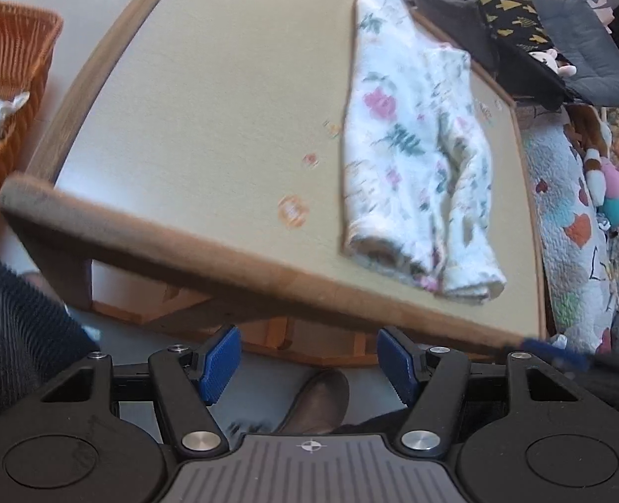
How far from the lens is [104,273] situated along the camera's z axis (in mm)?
515

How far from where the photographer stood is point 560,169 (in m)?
0.903

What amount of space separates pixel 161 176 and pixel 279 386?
585mm

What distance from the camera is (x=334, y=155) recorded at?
23.9 cm

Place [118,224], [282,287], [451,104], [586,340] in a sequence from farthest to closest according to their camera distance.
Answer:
[586,340] > [451,104] > [282,287] > [118,224]

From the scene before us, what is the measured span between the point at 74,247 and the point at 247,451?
13.4cm

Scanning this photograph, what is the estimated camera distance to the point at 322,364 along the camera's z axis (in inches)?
26.86

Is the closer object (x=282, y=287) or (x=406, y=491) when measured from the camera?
(x=406, y=491)

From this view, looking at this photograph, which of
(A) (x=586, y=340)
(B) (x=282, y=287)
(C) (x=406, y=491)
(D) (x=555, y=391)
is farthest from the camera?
(A) (x=586, y=340)

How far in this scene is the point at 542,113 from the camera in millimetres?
987

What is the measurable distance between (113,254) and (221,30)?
16.6cm

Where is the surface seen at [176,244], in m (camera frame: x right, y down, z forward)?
(-0.060, -0.003, 0.161)

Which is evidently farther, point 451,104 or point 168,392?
point 451,104

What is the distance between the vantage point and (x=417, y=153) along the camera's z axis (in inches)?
10.91

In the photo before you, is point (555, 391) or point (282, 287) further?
point (282, 287)

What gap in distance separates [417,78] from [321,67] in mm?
83

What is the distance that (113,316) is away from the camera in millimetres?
502

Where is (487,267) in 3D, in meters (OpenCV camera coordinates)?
(0.141, 0.013, 0.272)

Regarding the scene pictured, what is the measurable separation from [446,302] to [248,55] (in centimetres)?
22.7

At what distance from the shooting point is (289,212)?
20.8 centimetres

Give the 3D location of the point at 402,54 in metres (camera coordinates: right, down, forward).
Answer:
(0.079, -0.167, 0.277)

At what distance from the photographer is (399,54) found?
0.275 m

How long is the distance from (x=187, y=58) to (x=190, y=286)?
0.135 metres
